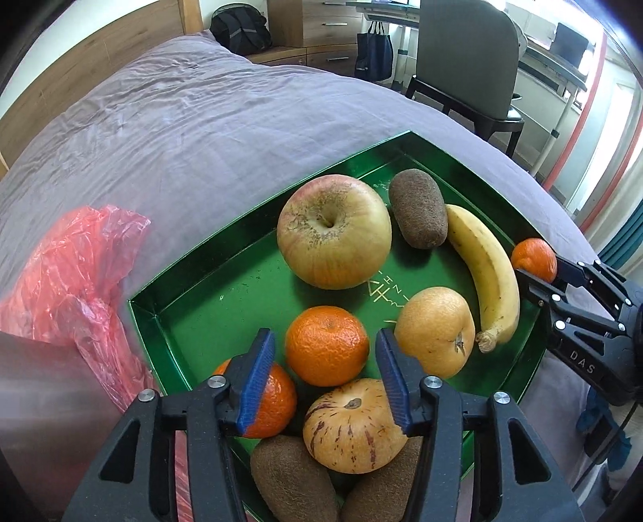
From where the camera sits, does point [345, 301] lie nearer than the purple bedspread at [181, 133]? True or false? true
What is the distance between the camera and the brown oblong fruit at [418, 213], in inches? 6.4 inches
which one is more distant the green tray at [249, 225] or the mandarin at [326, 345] the green tray
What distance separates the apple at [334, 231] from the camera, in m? 0.126 meters
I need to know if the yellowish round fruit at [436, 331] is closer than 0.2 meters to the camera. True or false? true
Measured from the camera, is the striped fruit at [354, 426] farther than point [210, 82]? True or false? false
